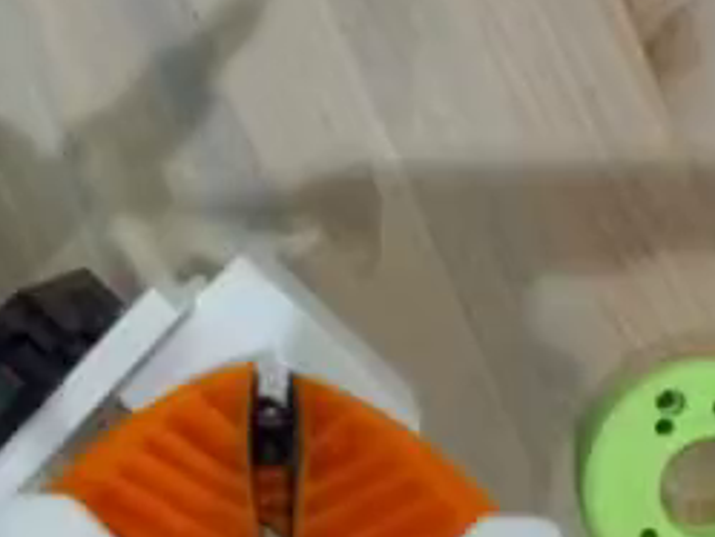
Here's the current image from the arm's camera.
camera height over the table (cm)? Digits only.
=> 39.2
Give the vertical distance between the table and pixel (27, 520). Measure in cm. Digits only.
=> 29.1
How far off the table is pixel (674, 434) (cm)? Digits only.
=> 1.9
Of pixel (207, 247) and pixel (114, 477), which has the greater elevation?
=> pixel (114, 477)
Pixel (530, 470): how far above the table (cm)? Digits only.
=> 0.0
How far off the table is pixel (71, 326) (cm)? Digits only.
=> 18.7
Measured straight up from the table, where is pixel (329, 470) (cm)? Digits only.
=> 27.4
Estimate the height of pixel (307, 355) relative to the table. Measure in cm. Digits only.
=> 18.5
